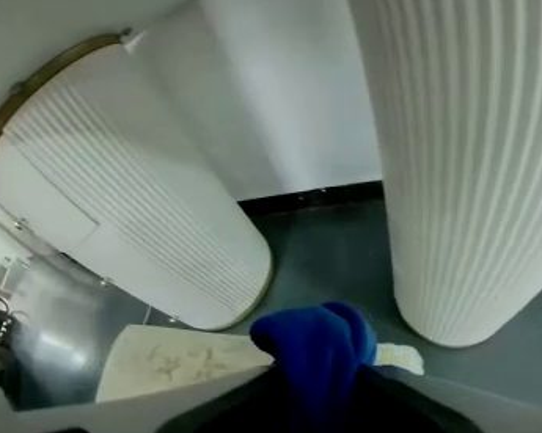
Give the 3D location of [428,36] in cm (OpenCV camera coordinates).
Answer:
(9.4, -12.2, 11.6)

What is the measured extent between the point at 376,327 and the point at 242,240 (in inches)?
16.57

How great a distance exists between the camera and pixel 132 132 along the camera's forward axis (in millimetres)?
407

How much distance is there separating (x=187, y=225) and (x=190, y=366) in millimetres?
351

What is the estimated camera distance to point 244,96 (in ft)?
2.096

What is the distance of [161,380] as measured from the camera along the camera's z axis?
19.9cm

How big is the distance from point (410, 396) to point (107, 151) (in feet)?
1.575

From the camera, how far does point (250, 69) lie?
1.908 ft

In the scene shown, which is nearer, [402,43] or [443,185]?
[402,43]

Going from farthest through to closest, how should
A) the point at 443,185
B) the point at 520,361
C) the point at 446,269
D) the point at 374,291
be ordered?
1. the point at 374,291
2. the point at 520,361
3. the point at 446,269
4. the point at 443,185

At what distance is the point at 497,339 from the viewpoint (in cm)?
32.9

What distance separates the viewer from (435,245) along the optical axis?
9.06 inches

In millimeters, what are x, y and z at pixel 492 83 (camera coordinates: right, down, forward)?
(130, -89, 100)

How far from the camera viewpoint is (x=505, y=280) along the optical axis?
0.184 metres

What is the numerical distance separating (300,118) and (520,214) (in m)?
0.596

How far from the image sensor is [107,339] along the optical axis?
0.949m

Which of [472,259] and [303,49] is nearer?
[472,259]

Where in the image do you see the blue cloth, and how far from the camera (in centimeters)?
[316, 385], 8.4 centimeters

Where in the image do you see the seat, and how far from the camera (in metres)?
(170, 355), 0.216 metres
